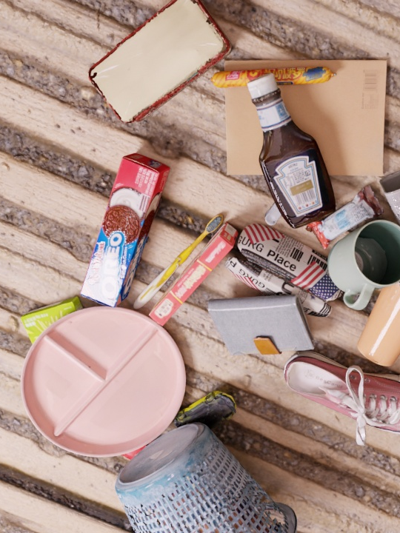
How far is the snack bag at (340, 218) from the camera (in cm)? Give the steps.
Endpoints: (317, 238), (376, 198)
Real size ≈ 9.7 cm
Size in pixels = √((376 - 317)² + (238 - 198)²) = 71 px
Focal length ≈ 680 px
Depth = focal length × real size / size in pixels = 680 × 9.7 / 71 = 92.9 cm
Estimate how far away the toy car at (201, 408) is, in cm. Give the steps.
Endpoints: (177, 427), (232, 395)
Real size ≈ 9.4 cm
Size in pixels = √((232 - 177)² + (427 - 395)²) = 64 px
Depth = focal length × real size / size in pixels = 680 × 9.4 / 64 = 99.9 cm
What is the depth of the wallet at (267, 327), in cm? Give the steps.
Endpoints: (215, 328), (307, 323)
Real size ≈ 12.8 cm
Size in pixels = √((307 - 215)² + (328 - 323)²) = 92 px
Depth = focal length × real size / size in pixels = 680 × 12.8 / 92 = 94.6 cm
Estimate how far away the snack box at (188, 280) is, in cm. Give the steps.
Endpoints: (235, 228), (154, 320)
Real size ≈ 16.9 cm
Size in pixels = √((235 - 154)² + (320 - 228)²) = 123 px
Depth = focal length × real size / size in pixels = 680 × 16.9 / 123 = 93.4 cm
